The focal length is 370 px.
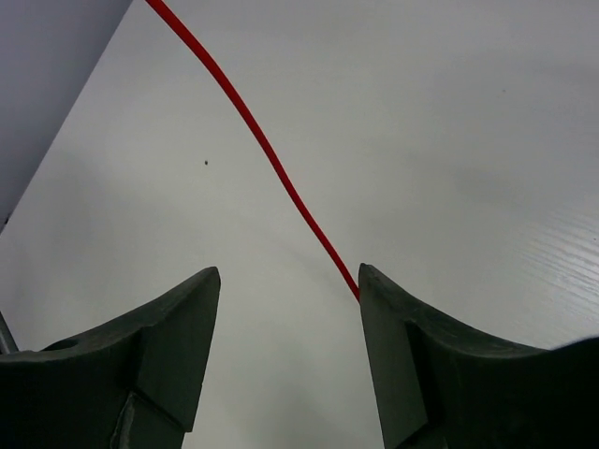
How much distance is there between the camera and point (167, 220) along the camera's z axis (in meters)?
0.354

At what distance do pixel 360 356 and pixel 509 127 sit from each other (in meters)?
0.163

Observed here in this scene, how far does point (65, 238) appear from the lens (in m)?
0.441

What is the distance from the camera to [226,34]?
396 mm

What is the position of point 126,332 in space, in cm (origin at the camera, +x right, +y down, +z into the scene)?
(-3.9, 2.3, 8.2)

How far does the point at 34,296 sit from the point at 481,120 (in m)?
0.504

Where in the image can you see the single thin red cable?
(268, 150)

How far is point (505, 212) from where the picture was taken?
0.205 meters

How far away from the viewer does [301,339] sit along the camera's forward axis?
24.6 cm

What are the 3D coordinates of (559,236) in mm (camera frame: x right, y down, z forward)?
(133, 5, 189)

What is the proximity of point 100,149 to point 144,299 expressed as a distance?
23.4 centimetres

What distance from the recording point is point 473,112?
23.2cm

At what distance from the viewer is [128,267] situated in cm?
36.4

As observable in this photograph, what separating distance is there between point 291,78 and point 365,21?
7.6 centimetres

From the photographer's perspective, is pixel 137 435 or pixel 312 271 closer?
pixel 137 435

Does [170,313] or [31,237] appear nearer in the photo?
[170,313]

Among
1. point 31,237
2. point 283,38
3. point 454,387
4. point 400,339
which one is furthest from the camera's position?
point 31,237

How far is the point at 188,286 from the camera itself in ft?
0.393
